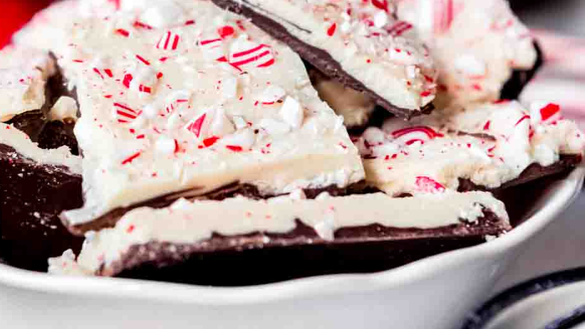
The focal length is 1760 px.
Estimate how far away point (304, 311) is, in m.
0.341
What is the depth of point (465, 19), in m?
0.417
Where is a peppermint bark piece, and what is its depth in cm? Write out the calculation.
Location: (286, 229)
Edge pixels: (49, 263), (507, 219)
Apparent span = √((507 - 49)² + (263 - 219)²) = 460 px
Actual span ≈ 9.0 cm
Distance from the camera = focal length · actual span / apparent span = 1760 · 9.0 / 460 = 34.4 cm
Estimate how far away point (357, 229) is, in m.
0.348
